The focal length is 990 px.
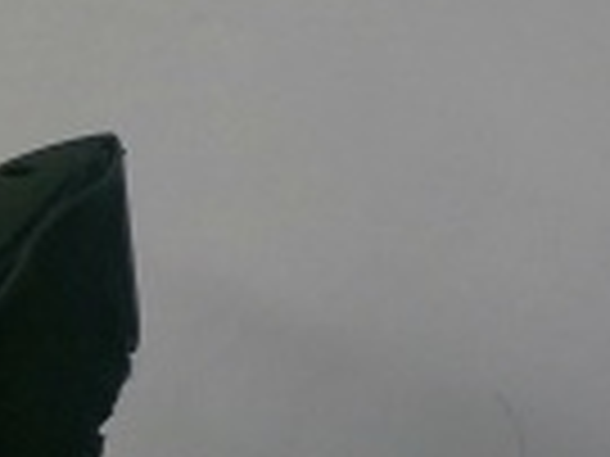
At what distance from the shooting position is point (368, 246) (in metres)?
0.161

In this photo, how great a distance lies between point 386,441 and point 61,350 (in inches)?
2.61

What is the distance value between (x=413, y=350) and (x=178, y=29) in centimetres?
9.0

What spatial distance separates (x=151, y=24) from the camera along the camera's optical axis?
0.204 meters

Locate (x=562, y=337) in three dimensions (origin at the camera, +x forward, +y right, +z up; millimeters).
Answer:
(145, 39, -16)

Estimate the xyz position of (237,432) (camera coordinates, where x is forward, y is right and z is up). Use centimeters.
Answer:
(14.6, -0.9, -2.8)

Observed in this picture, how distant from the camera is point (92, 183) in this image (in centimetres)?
9.1

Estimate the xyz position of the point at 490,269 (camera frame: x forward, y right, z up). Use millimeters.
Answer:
(154, 29, -6)

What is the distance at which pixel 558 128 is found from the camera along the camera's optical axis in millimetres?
169

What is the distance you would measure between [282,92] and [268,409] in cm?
6.4

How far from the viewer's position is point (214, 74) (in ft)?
0.631

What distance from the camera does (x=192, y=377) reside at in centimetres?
15.2

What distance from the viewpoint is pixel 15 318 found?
0.077 metres

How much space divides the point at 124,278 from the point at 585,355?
2.93 inches

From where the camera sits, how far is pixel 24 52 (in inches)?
8.07

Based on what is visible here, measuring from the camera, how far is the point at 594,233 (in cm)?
15.5
